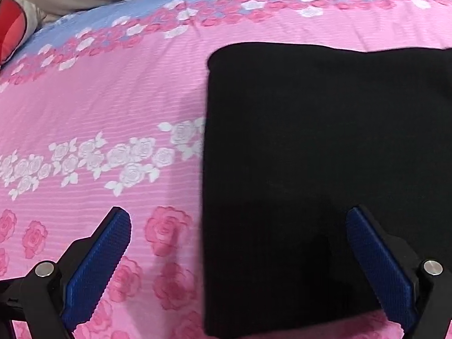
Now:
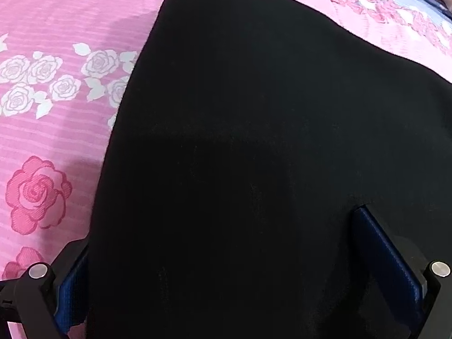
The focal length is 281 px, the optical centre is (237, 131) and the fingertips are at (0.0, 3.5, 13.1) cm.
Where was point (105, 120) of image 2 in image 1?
[198, 169]
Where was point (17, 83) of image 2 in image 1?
[127, 163]
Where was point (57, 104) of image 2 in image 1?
[162, 169]
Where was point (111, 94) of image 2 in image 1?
[197, 151]
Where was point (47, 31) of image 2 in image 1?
[133, 120]
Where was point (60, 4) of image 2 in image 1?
[133, 97]
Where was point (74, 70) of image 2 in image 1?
[165, 143]
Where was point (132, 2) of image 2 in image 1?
[187, 78]
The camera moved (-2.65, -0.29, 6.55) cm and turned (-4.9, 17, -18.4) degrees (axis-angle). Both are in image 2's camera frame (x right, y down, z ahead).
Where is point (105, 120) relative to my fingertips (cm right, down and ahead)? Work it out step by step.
Match in image 1: (198, 169)
Lens distortion: too large to triangulate
Depth by eye: about 14.5 cm
Right of the camera: about -7.4 cm
Down from the camera: about -0.6 cm
From the fingertips = (right, down, depth) - fingertips = (-7.4, -0.6, 14.5) - (0.0, 3.5, 13.1) = (-7.4, -4.1, 1.4) cm
Would closing now pinch that exact spot? no
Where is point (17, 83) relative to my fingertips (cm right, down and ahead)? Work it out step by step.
Match in image 1: (127, 163)
Lens distortion: too large to triangulate
Depth by eye: about 14.1 cm
Right of the camera: about -14.5 cm
Down from the camera: about -3.2 cm
From the fingertips = (right, down, depth) - fingertips = (-14.5, -3.2, 14.1) - (0.0, 3.5, 13.1) = (-14.5, -6.7, 1.0) cm
Would closing now pinch that exact spot? no
